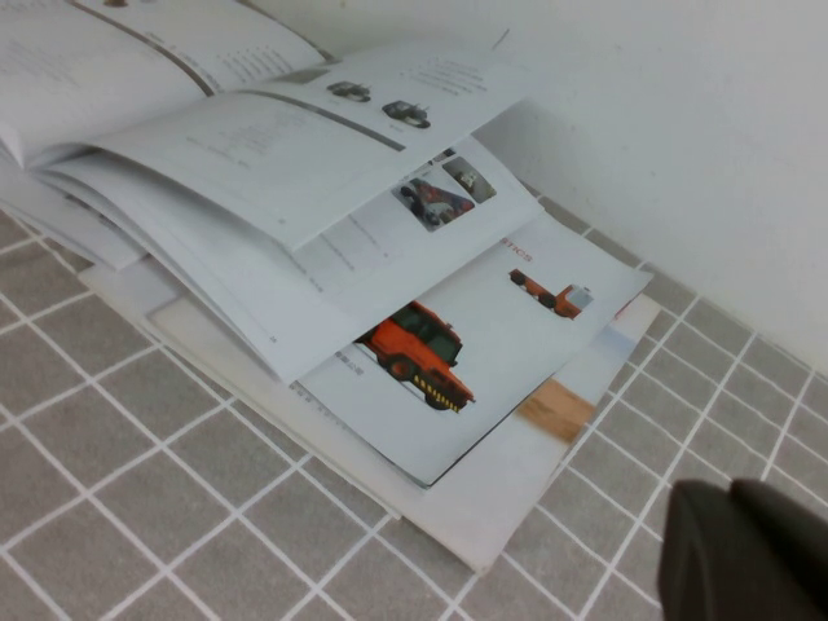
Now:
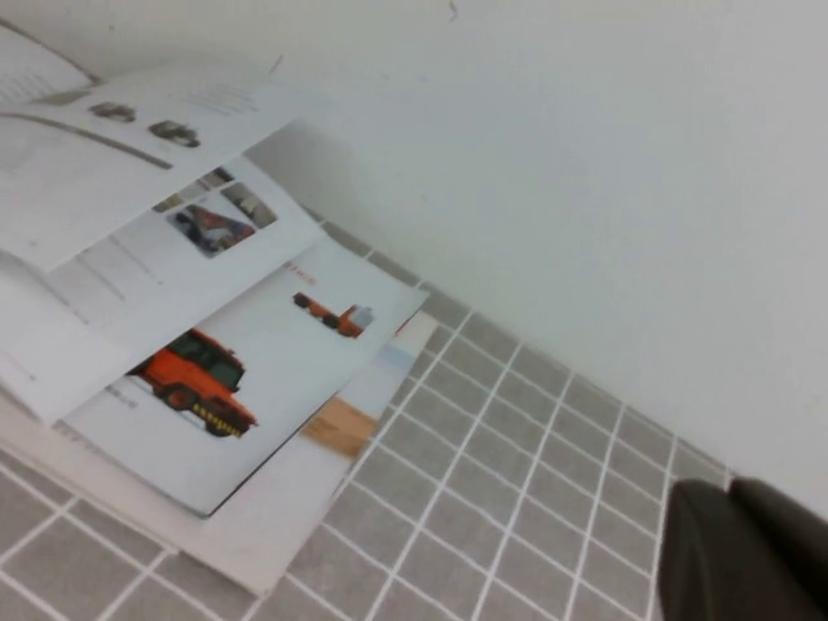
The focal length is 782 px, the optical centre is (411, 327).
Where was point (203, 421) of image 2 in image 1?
[423, 392]
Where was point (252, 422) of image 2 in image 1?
[469, 398]
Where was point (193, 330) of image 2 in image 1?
[414, 302]
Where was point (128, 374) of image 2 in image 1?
[356, 342]
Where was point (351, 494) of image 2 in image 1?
[567, 480]
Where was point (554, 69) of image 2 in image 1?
[817, 31]
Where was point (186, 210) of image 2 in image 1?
[410, 184]
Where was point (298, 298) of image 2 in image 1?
[514, 275]
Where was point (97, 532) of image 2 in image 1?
[327, 490]
